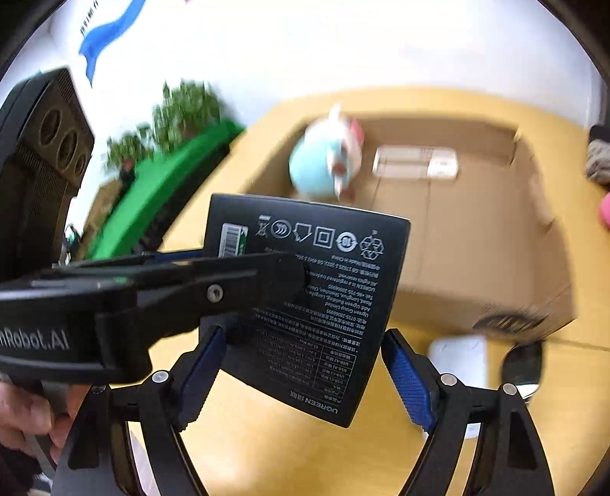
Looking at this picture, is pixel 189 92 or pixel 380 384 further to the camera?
pixel 189 92

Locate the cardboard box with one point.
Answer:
(499,303)

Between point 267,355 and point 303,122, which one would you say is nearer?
point 267,355

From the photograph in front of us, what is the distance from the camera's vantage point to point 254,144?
68.4 centimetres

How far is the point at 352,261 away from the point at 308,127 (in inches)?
17.82

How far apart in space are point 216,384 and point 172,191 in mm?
936

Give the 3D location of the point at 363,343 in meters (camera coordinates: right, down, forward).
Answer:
(0.027, 0.043, 0.099)

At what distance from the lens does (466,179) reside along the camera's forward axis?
0.32 meters

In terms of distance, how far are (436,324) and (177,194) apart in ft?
3.84

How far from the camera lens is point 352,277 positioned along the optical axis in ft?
0.33

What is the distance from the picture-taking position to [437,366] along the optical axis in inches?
7.26

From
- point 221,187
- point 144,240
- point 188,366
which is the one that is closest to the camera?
point 188,366

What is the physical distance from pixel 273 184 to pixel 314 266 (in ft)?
1.11

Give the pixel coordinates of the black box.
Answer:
(318, 307)

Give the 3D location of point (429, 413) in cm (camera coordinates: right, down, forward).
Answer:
(4.4, 5.7, 5.9)

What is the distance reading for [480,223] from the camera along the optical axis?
26.8cm

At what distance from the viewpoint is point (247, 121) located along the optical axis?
110.3 cm

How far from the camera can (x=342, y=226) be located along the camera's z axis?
10.2 centimetres

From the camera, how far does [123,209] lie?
3.130ft
